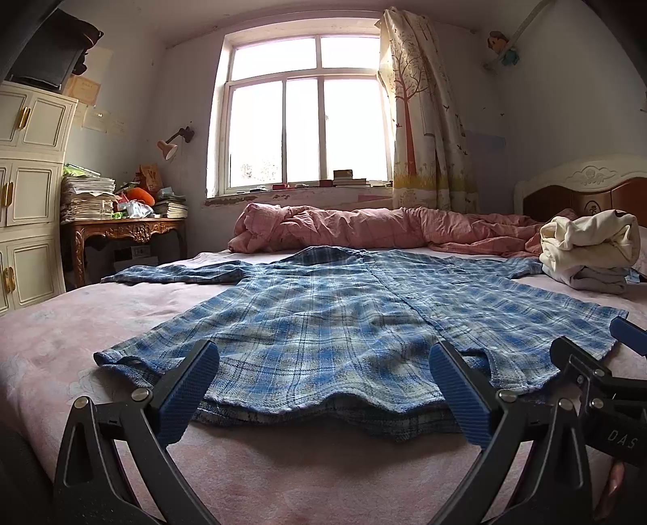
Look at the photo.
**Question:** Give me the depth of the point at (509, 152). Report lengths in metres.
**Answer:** Roughly 1.32 m

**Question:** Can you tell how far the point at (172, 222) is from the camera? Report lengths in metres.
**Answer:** Roughly 1.37 m

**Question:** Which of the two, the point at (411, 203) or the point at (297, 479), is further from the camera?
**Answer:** The point at (411, 203)

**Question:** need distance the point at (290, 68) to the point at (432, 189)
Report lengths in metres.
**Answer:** Roughly 1.52 m

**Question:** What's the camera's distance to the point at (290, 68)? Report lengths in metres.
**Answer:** Roughly 1.54 m

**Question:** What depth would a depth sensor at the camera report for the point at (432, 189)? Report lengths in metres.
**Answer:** Roughly 1.29 m

